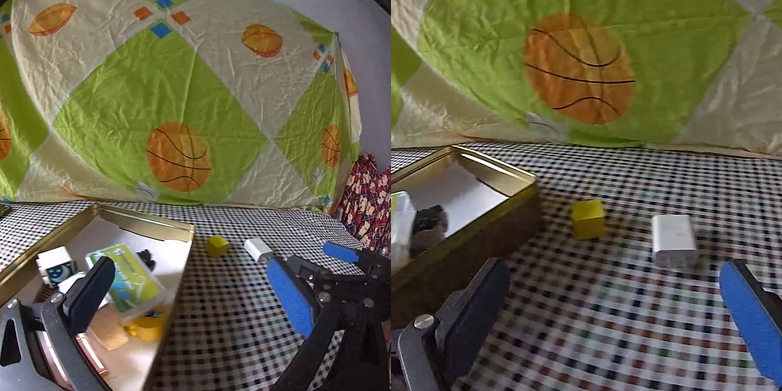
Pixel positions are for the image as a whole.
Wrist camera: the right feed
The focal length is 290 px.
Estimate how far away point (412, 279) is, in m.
0.165
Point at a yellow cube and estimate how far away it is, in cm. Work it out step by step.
Position in the image: (588, 218)
Edges: (587, 200), (590, 238)
Apparent span = √((590 − 587)² + (238 − 200)²) = 38 px
Actual span ≈ 3.7 cm
Distance = focal length × actual span ÷ apparent span = 290 × 3.7 ÷ 38 = 28.2 cm
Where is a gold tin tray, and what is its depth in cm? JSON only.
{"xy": [496, 171], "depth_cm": 31.7}
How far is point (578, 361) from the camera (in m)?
0.159
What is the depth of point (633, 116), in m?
0.385
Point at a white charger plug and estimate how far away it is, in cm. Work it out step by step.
Position in the image: (673, 241)
Edges: (652, 241), (695, 240)
Apparent span = √((695 − 652)² + (241 − 240)²) = 43 px
Actual span ≈ 3.6 cm
Distance = focal length × actual span ÷ apparent span = 290 × 3.6 ÷ 43 = 24.3 cm
